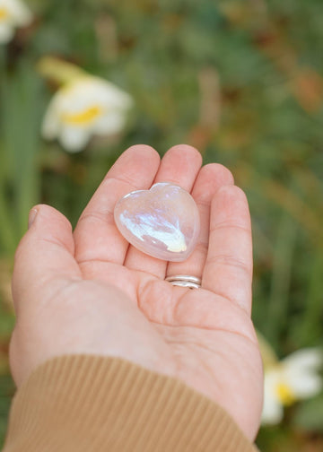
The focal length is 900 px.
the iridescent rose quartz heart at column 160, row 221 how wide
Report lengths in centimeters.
The iridescent rose quartz heart at column 160, row 221 is roughly 3.7 cm across.
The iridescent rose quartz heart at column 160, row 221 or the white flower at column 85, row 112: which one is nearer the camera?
In the depth comparison of the iridescent rose quartz heart at column 160, row 221 and the white flower at column 85, row 112, the closer one is the iridescent rose quartz heart.
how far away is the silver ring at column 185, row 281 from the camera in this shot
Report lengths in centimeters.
In camera coordinates, the silver ring at column 185, row 281 has a depth of 43.4 cm.
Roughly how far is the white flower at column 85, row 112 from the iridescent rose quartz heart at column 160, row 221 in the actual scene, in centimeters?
The real-world distance between the white flower at column 85, row 112 and the iridescent rose quartz heart at column 160, row 221 is approximately 14.3 cm.
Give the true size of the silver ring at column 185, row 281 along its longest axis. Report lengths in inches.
The overall length of the silver ring at column 185, row 281 works out to 0.7 in.
